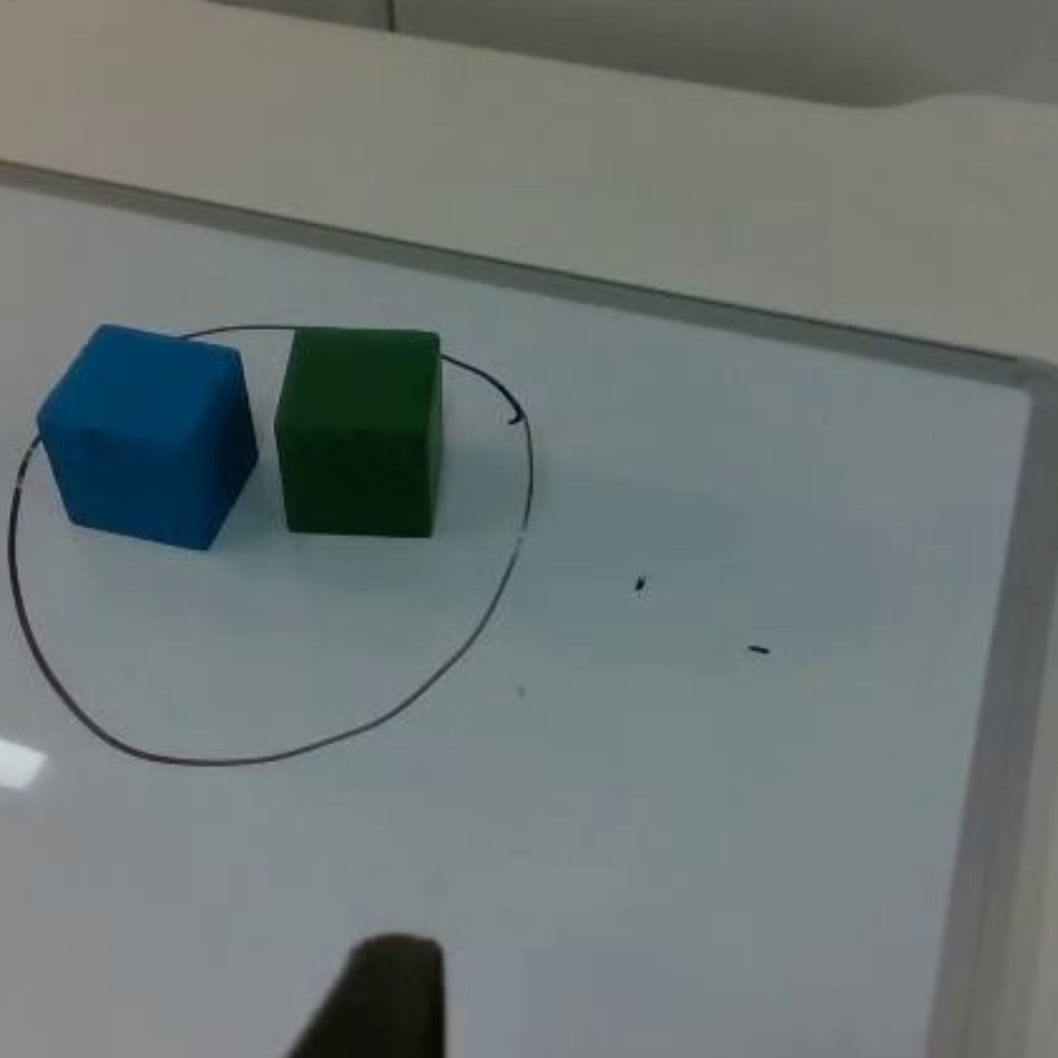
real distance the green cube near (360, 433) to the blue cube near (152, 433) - 6.4 centimeters.
